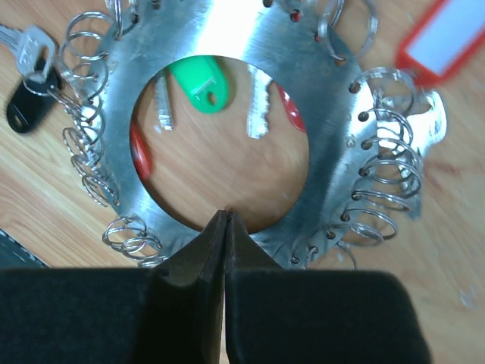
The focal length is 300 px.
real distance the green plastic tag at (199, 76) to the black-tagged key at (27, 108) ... 0.11 meters.
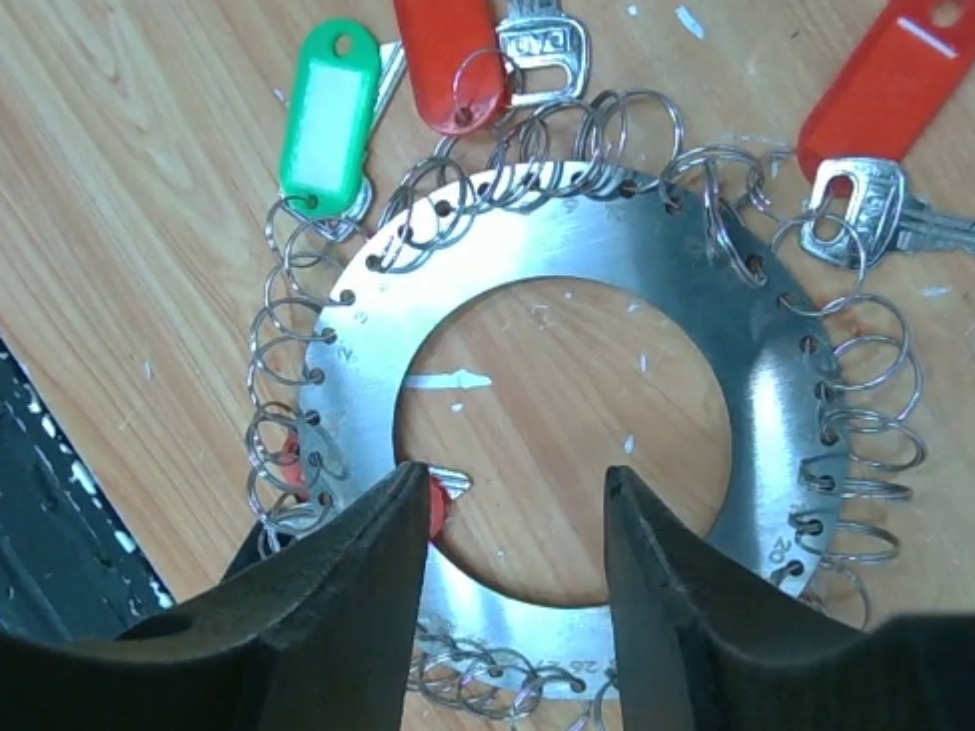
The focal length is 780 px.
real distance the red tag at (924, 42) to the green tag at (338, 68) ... 0.14 meters.
